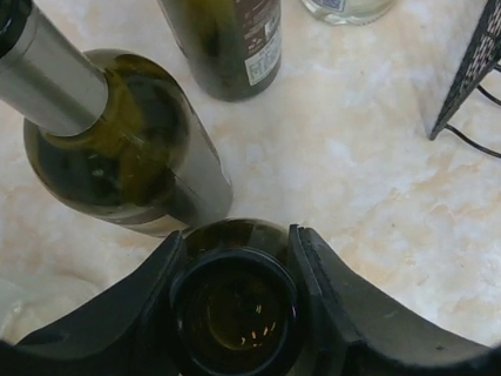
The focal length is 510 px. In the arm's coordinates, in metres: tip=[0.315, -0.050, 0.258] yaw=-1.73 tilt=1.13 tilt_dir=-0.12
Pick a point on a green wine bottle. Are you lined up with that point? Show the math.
Green wine bottle: pixel (236, 326)
Spot straight below the gripper: (275, 283)
Error right in the picture ≈ 0.001 m
Error up in the picture ≈ -0.023 m
Picture right, in the arm's axes = (cos(yaw), sin(yaw)) = (cos(-1.73), sin(-1.73)) = (-0.159, -0.987)
Picture up, in the arm's axes = (-sin(yaw), cos(yaw)) = (0.987, -0.159)
Move = error right * picture right + error up * picture up = 0.001 * (-0.159, -0.987) + (-0.023) * (0.987, -0.159) = (-0.023, 0.003) m
New position = tip + move = (0.315, -0.050) + (-0.023, 0.003) = (0.292, -0.047) m
Distance to move = sqrt((-0.023)^2 + 0.003^2) = 0.023 m
Lined up (within 0.02 m)? 0.023 >= 0.02, so no
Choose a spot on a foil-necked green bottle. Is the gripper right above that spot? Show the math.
Foil-necked green bottle: pixel (103, 127)
Spot straight below the gripper: (275, 283)
Error right in the picture ≈ -0.055 m
Error up in the picture ≈ 0.045 m
Picture right, in the arm's axes = (cos(yaw), sin(yaw)) = (cos(-1.73), sin(-1.73)) = (-0.159, -0.987)
Picture up, in the arm's axes = (-sin(yaw), cos(yaw)) = (0.987, -0.159)
Move = error right * picture right + error up * picture up = -0.055 * (-0.159, -0.987) + 0.045 * (0.987, -0.159) = (0.053, 0.047) m
New position = tip + move = (0.315, -0.050) + (0.053, 0.047) = (0.368, -0.003) m
Distance to move = sqrt(0.053^2 + 0.047^2) = 0.071 m
Lined up (within 0.02 m)? 0.071 >= 0.02, so no
